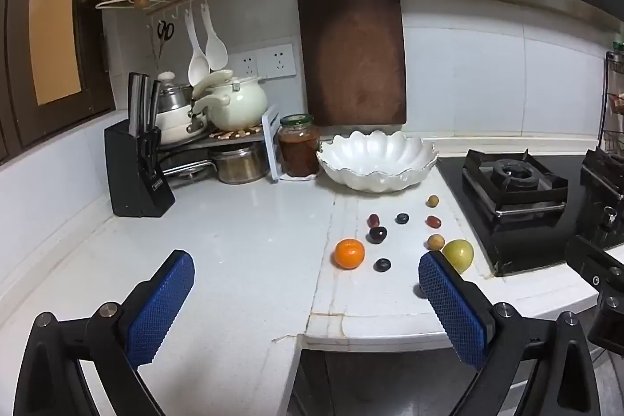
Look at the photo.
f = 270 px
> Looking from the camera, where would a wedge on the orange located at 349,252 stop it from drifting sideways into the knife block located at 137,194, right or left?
left
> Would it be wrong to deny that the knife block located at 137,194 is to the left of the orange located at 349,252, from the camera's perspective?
yes
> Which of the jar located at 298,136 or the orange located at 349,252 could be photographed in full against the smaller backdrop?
the orange
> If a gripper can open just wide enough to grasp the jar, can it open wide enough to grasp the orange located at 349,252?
yes
